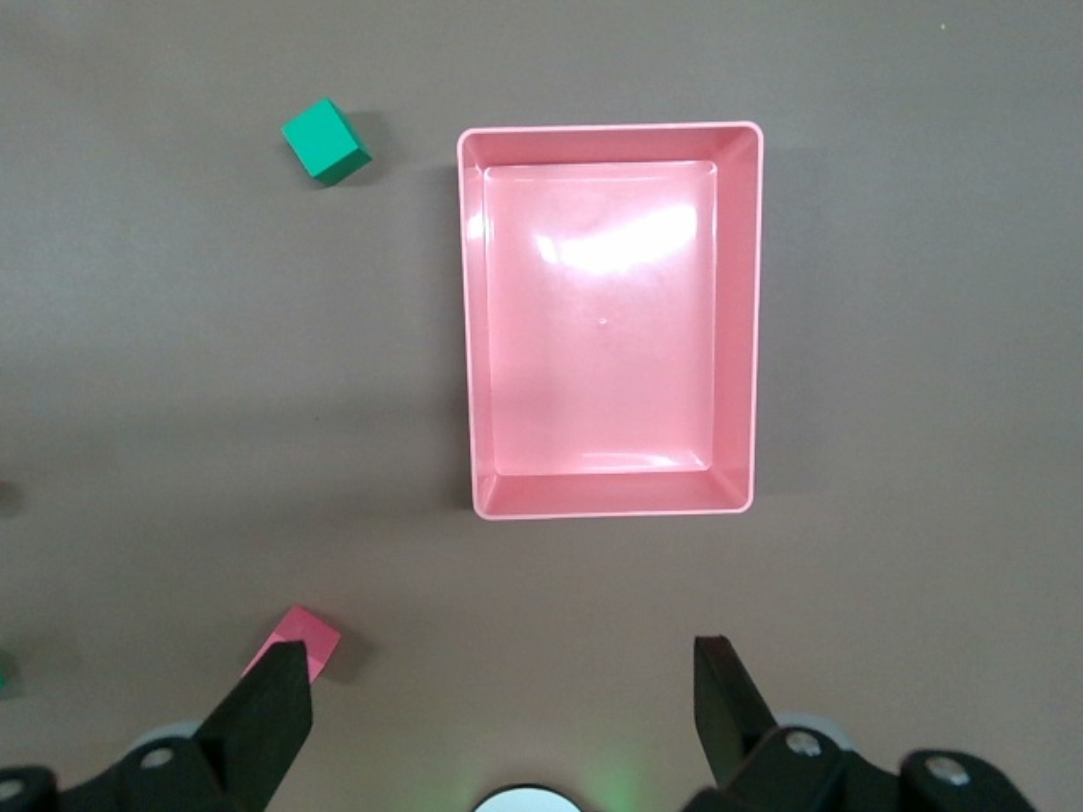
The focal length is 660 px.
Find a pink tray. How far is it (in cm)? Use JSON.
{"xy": [611, 237], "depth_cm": 61.9}
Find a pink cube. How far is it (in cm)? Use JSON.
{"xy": [302, 626], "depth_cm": 66.4}
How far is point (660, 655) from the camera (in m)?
0.697
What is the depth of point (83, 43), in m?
0.587
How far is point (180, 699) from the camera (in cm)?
70.6
